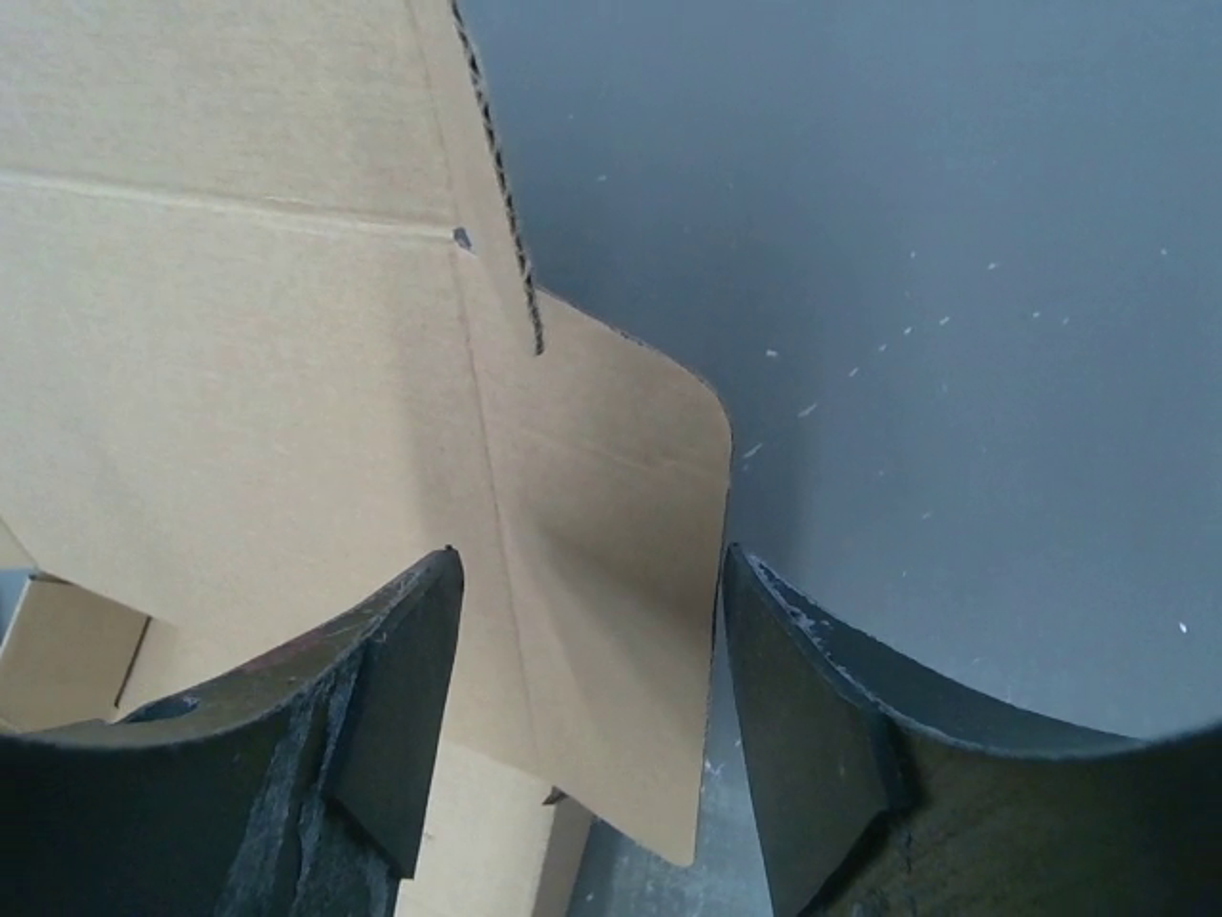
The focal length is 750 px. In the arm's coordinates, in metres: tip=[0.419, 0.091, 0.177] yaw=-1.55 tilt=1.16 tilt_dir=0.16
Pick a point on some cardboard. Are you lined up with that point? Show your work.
Cardboard: pixel (273, 390)
Spot straight below the gripper: (599, 569)
Error right in the picture ~ -0.081 m
Error up in the picture ~ 0.046 m
Picture right, in the arm's axes = (cos(yaw), sin(yaw)) = (cos(-1.55), sin(-1.55)) = (0.021, -1.000)
Picture up, in the arm's axes = (-sin(yaw), cos(yaw)) = (1.000, 0.021)
Move = error right * picture right + error up * picture up = -0.081 * (0.021, -1.000) + 0.046 * (1.000, 0.021) = (0.044, 0.082) m
New position = tip + move = (0.419, 0.091) + (0.044, 0.082) = (0.463, 0.173) m
Length of the move = sqrt(0.044**2 + 0.082**2) = 0.093 m
Lined up (within 0.02 m)? 0.093 >= 0.02, so no
